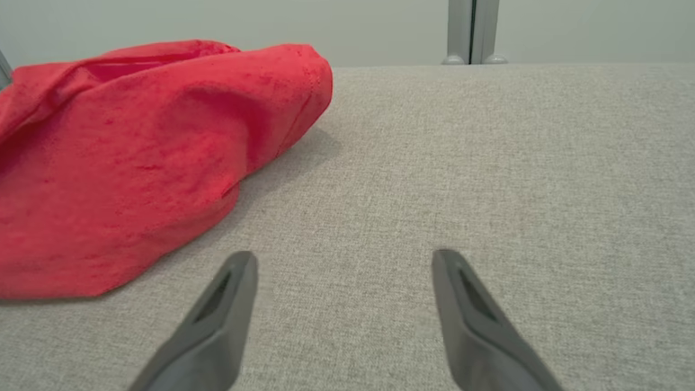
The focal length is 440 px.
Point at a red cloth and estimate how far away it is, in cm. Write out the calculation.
Pixel: (90, 169)
Edge pixels: (21, 67), (62, 295)
Span in the image = √((62 − 21)² + (295 − 67)²) = 232 px
Real span ≈ 11.1 cm
Depth = focal length × real span / span in the image = 440 × 11.1 / 232 = 21.1 cm
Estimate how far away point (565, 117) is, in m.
0.292
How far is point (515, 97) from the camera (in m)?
0.324
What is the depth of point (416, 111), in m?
0.324
